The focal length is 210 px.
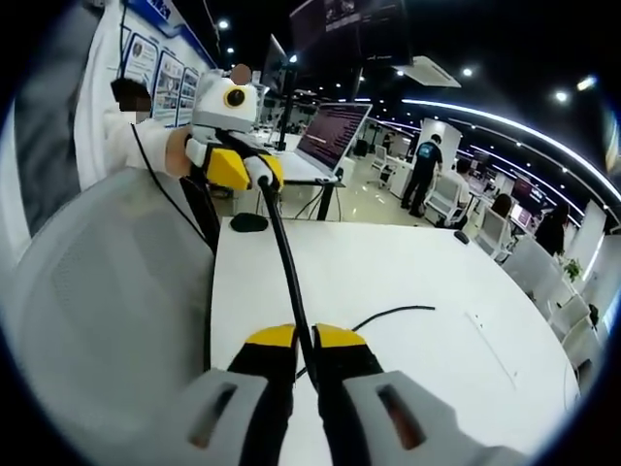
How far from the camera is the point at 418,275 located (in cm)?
50.5

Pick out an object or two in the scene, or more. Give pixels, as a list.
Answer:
- cable [289,282]

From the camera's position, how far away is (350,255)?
52.5cm

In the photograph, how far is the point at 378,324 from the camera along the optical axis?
1.131 feet

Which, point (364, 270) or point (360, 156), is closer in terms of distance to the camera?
point (364, 270)

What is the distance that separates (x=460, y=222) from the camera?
237.6cm

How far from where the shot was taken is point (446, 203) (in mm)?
2183

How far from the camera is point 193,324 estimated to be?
0.262 metres

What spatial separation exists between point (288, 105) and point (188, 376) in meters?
1.492

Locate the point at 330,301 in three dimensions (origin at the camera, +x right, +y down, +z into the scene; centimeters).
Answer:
(3.9, 13.0, 37.8)

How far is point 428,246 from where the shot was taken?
2.226 ft

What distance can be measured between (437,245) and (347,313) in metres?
0.566

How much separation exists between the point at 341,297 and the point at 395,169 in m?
4.231

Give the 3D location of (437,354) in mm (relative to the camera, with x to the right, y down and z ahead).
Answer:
(244, 232, 286)

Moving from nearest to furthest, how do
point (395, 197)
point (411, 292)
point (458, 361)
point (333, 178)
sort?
point (458, 361) < point (411, 292) < point (333, 178) < point (395, 197)

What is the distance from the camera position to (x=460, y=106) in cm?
286.0

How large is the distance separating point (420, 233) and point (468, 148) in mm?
6065
